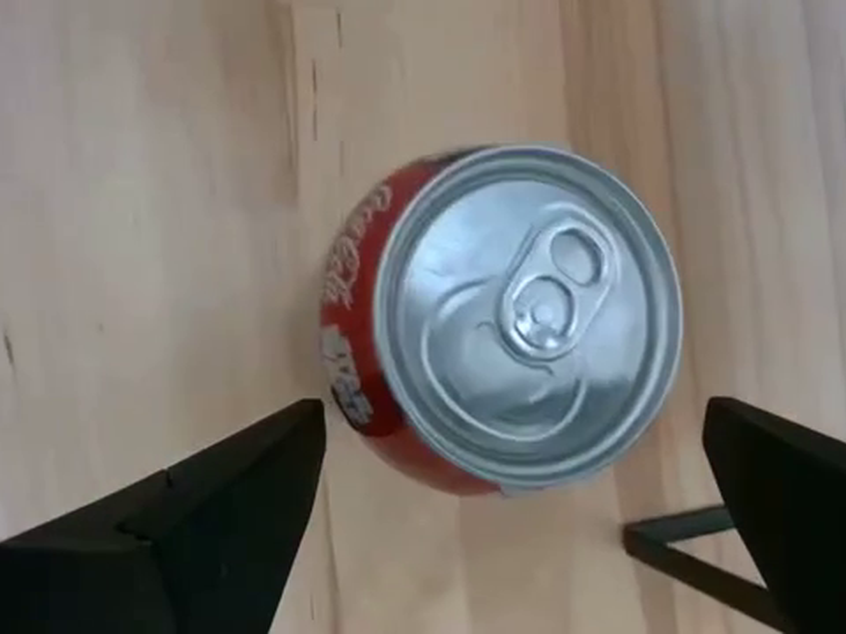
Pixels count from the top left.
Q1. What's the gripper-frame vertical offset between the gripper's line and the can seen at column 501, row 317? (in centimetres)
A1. 2.4 centimeters up

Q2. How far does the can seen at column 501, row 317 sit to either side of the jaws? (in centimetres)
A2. 0.6 centimeters left

